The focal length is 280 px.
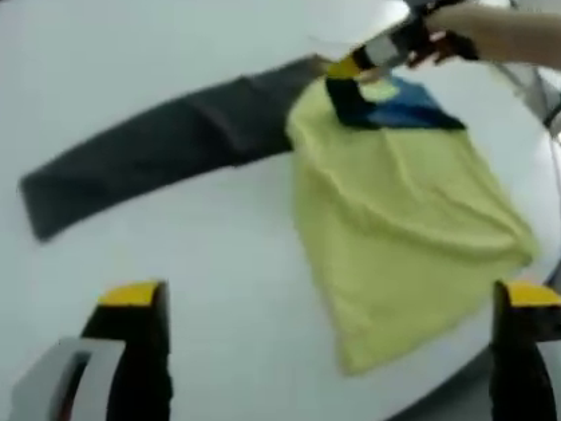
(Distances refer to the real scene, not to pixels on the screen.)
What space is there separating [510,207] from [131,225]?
0.490m

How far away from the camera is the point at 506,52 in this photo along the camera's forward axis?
0.167 metres

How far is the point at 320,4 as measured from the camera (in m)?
0.640

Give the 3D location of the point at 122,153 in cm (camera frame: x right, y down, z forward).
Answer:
(-17.0, -5.2, 26.5)

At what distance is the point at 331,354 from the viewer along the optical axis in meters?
0.207

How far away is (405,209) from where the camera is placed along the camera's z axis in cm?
29.4

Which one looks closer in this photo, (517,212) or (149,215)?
(149,215)

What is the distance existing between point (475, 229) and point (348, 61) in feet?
0.846

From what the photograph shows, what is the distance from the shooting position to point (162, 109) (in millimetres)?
309

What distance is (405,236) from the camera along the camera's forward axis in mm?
274

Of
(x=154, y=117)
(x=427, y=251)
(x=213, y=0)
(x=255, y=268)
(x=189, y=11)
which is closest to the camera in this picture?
(x=255, y=268)

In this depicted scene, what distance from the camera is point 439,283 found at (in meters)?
0.253

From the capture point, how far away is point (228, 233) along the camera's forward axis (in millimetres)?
249

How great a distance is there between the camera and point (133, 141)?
0.276 metres

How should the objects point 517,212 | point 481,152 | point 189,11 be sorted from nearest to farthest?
point 517,212, point 481,152, point 189,11

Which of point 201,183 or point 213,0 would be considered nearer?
point 201,183

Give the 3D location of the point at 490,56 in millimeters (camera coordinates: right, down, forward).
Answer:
(199, -143, 188)

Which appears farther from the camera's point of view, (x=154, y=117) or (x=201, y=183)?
(x=154, y=117)

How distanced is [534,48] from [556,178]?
0.511 meters

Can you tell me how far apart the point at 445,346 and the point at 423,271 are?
3.26 inches

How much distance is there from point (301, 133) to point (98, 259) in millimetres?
249

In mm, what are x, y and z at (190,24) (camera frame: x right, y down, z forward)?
(-186, -337, 438)

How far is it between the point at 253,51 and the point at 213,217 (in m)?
0.313
